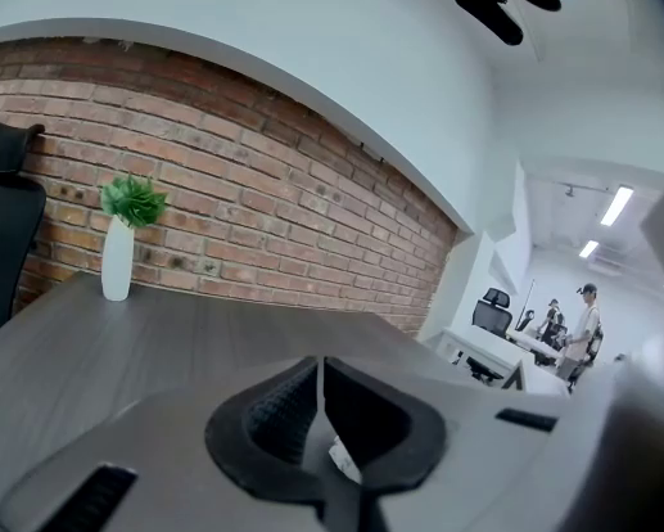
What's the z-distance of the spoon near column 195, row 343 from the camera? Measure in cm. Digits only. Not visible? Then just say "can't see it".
can't see it

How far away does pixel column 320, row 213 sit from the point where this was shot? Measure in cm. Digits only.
68.8

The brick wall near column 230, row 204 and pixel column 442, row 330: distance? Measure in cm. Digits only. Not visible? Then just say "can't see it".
138.9

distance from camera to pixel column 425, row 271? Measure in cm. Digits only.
119.5

